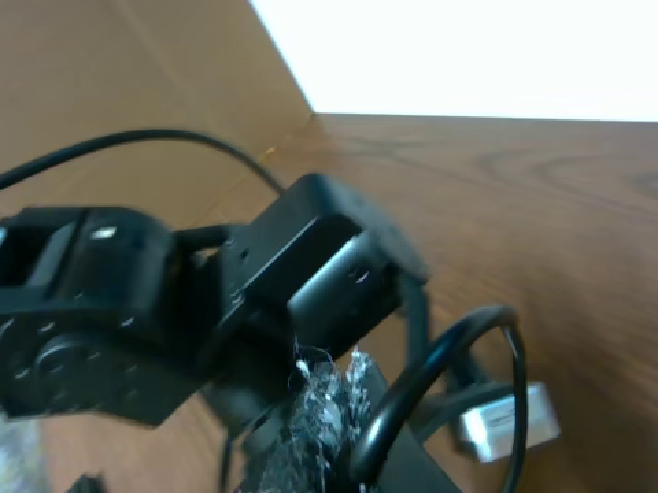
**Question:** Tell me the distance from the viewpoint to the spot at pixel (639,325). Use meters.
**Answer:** 0.367

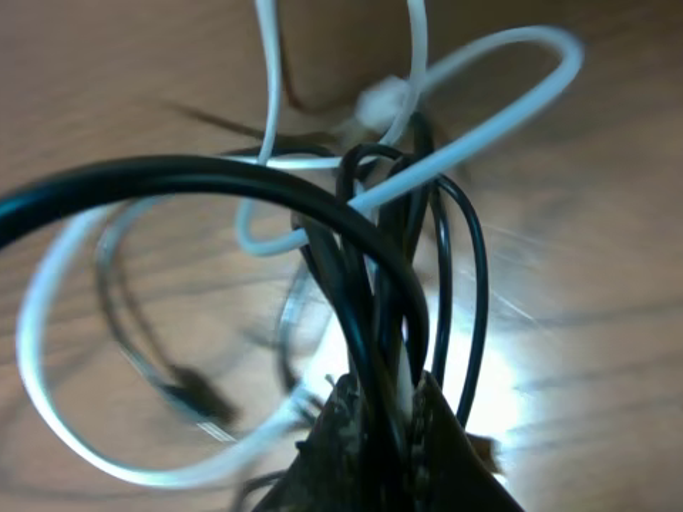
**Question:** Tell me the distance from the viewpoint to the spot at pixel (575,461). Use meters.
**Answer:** 0.175

